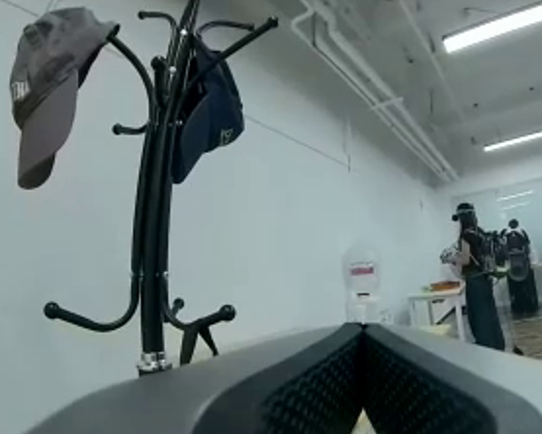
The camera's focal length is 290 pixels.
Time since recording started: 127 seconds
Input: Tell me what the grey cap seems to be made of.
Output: It seems to be made of fabric.
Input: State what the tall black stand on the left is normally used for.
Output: Hanging coats and hats
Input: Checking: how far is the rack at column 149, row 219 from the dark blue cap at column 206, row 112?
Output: Close to 0.19 meters.
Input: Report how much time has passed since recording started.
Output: 127 seconds
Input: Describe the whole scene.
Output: A black coat stand with a grey cap and a dark blue cap hanging on it stands by a white wall, with dark textured gripper fingers in the foreground. In the background on the right, people wearing gear on their backs stand near a white table, under bright ceiling lights and exposed pipes.
